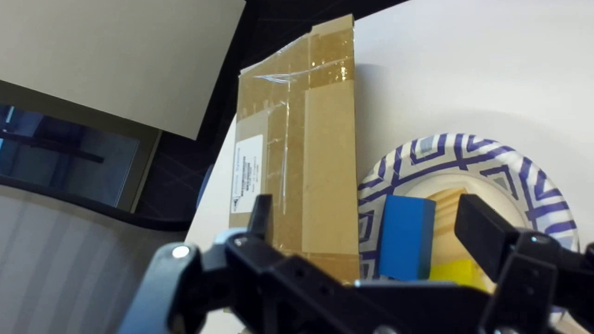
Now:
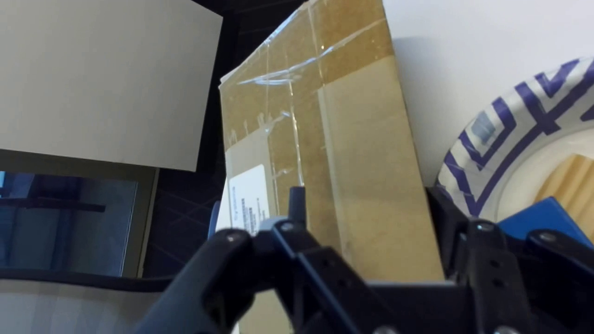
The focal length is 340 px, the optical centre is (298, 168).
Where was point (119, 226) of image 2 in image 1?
[115, 178]
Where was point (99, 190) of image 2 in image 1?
[100, 142]
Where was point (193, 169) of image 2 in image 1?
[194, 137]
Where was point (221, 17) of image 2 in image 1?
[244, 2]
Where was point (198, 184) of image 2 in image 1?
[195, 153]
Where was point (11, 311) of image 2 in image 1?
[36, 220]
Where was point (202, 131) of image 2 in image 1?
[208, 104]
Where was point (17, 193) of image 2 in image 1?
[23, 131]
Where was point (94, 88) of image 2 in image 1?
[117, 47]
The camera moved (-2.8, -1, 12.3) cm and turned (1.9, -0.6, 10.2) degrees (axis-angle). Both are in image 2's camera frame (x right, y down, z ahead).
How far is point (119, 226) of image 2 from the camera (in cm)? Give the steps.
Same point in image 1: (115, 178)
Lens distortion: small
Without the rotation = (115, 178) rotated by (-1.9, 0.6, -10.2) degrees = (125, 221)
Disparity in x = 125 - 119 = 6 px, too small to triangulate
Estimated depth ≈ 217.2 cm
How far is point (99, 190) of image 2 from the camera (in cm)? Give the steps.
Same point in image 1: (100, 142)
Lens distortion: small
Without the rotation = (100, 142) rotated by (-1.9, 0.6, -10.2) degrees = (104, 188)
Disparity in x = 104 - 99 = 5 px, too small to triangulate
Estimated depth ≈ 250.5 cm
